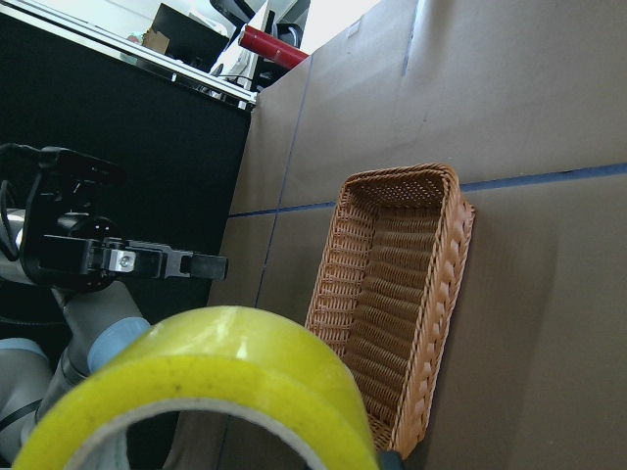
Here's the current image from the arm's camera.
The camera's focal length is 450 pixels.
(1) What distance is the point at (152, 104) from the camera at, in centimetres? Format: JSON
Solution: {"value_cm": 131.0}
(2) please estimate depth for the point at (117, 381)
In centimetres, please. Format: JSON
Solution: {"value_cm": 10.5}
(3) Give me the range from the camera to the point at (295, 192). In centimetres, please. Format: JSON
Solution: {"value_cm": 99.7}
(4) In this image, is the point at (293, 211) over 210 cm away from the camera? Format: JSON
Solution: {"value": false}
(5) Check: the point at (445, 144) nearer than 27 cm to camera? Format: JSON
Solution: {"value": false}
